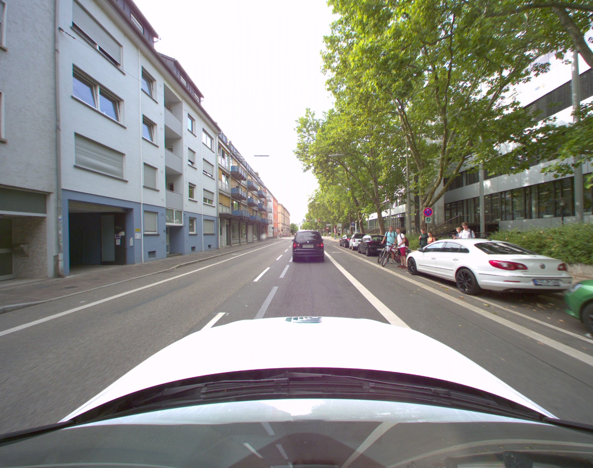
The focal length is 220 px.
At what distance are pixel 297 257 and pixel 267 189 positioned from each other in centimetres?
4423

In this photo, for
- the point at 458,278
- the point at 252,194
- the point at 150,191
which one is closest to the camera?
the point at 458,278

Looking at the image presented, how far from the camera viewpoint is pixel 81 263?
12.1 metres

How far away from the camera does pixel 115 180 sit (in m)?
10.9

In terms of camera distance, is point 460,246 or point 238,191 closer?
point 460,246

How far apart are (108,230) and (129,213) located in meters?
1.43

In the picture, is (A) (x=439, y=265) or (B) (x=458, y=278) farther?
(A) (x=439, y=265)

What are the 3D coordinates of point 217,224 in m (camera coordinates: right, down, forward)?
(-8.62, -0.88, 23.12)

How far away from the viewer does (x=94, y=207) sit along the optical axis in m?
10.1

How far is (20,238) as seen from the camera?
818cm

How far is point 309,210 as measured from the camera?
6408cm

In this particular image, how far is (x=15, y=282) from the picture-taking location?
297 inches

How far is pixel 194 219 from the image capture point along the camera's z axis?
1875 cm

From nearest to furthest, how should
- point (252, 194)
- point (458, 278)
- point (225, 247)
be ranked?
point (458, 278)
point (225, 247)
point (252, 194)

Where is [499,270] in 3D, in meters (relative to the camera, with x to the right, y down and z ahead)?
(4.44, 0.83, 4.95)

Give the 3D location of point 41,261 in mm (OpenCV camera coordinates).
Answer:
(-9532, 1031, 8178)

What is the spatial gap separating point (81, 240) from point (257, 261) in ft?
31.3

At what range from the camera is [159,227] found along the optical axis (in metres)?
14.1

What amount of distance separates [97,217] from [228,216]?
13.6 meters

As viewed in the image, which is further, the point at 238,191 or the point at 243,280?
the point at 238,191

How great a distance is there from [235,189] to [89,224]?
16.9 m

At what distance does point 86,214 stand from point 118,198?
293 cm

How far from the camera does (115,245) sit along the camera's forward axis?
11944mm
